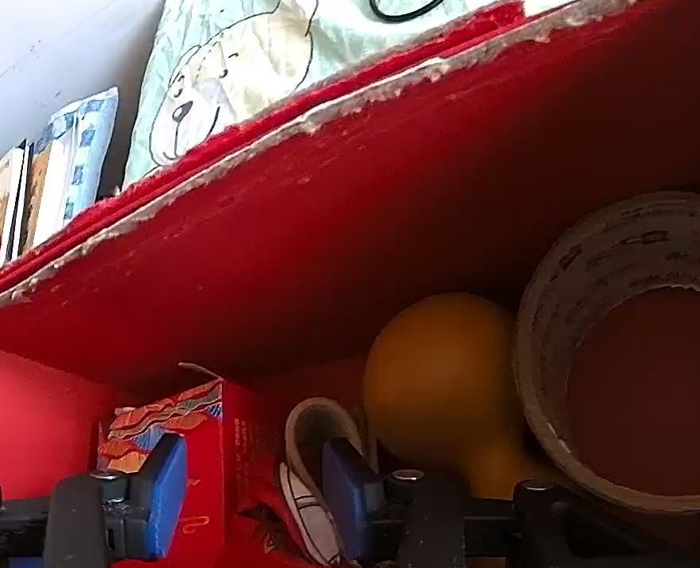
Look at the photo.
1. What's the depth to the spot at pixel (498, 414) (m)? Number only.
0.142
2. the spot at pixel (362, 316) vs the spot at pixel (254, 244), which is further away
spot at pixel (362, 316)
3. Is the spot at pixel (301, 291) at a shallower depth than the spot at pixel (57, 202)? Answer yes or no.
Yes.
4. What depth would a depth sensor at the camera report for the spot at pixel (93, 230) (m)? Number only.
0.131
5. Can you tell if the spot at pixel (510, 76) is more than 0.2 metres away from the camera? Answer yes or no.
No.
